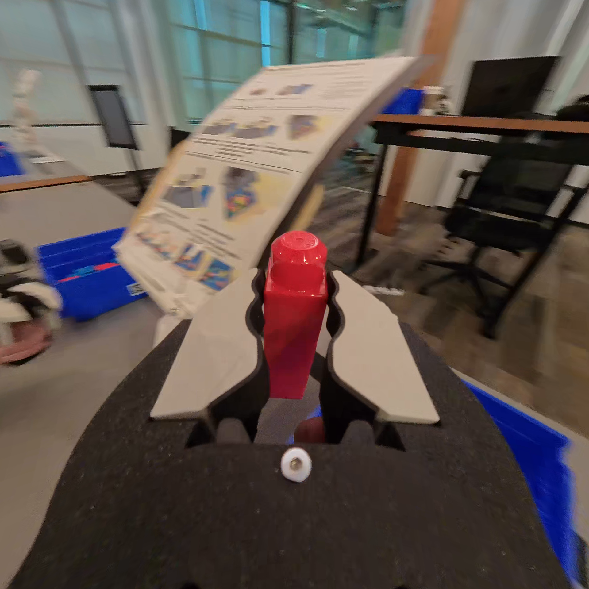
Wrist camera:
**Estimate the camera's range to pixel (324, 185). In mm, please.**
Looking through the camera, pixel (324, 185) is about 4374 millimeters away.

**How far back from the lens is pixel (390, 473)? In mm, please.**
From where the picture was taken, pixel (390, 473) is about 48 millimeters away.

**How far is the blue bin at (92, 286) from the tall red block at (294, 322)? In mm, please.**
Measured in 3D, the distance from the blue bin at (92, 286) to the tall red block at (294, 322) is 545 millimeters.

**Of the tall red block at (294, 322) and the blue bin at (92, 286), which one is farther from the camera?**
Measured from the camera, the farther of the blue bin at (92, 286) and the tall red block at (294, 322) is the blue bin.

